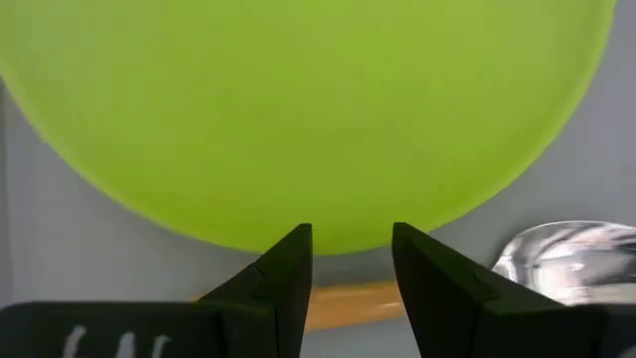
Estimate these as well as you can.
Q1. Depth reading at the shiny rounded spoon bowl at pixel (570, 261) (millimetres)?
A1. 135 mm

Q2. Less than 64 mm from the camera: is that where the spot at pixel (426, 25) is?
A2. No

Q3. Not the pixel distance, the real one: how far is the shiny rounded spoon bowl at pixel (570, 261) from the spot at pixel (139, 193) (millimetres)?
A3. 176 mm

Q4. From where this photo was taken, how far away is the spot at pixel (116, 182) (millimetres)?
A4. 116 mm

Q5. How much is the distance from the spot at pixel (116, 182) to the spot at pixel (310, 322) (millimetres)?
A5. 89 mm

